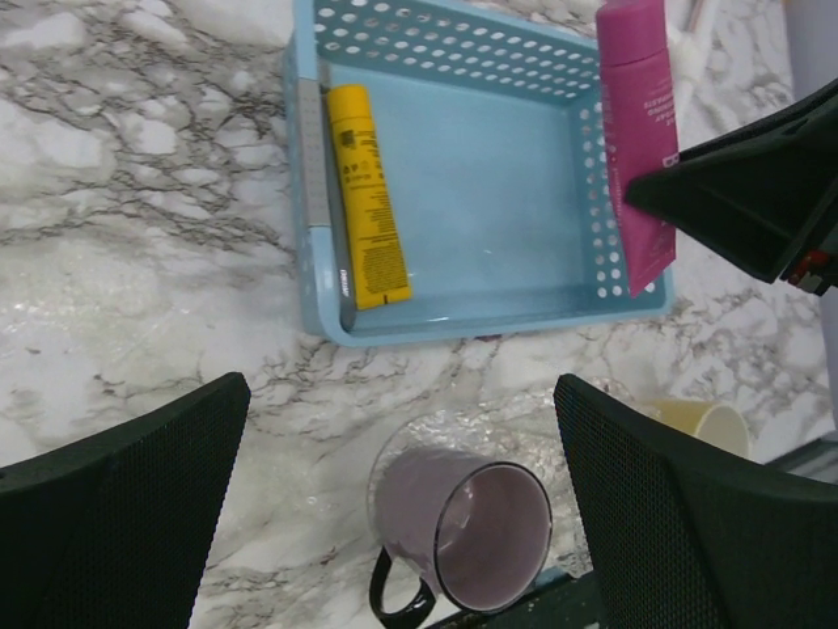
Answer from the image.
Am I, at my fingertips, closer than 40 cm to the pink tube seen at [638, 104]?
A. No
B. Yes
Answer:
B. Yes
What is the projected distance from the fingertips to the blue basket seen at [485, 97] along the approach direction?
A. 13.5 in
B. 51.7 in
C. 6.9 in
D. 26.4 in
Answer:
A. 13.5 in
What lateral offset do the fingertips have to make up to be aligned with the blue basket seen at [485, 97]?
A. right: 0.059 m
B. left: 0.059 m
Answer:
A. right: 0.059 m
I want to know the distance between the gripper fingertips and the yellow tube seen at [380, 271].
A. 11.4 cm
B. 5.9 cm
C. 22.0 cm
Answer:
C. 22.0 cm
